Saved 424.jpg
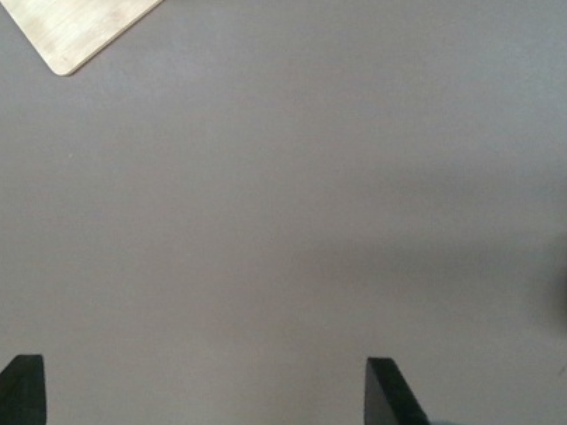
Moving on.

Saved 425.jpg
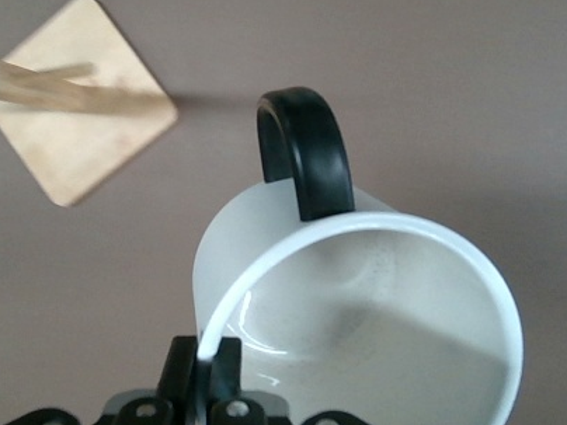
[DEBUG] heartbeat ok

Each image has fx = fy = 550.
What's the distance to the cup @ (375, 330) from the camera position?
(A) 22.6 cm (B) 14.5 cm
A
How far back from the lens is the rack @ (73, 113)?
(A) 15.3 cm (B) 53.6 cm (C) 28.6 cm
B
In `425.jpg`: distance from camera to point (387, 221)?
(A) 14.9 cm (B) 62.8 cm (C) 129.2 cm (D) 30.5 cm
A
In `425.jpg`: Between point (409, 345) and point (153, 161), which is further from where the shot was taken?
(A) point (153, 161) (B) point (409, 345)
A
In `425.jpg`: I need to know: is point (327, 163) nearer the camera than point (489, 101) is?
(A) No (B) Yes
B
